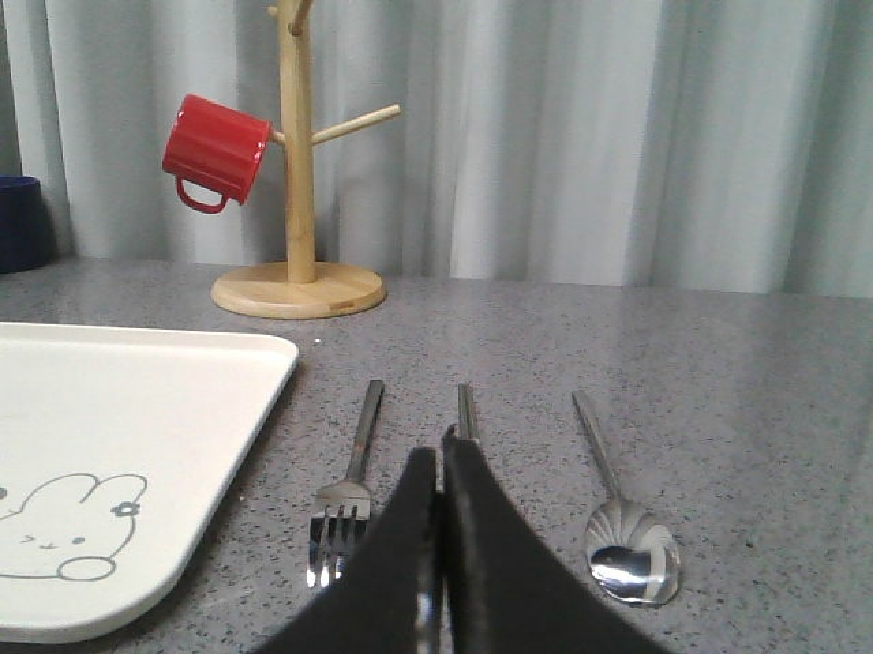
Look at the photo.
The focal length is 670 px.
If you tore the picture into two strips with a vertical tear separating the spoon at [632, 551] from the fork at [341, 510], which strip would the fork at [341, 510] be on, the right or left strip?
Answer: Left
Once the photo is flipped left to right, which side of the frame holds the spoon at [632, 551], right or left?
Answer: Left
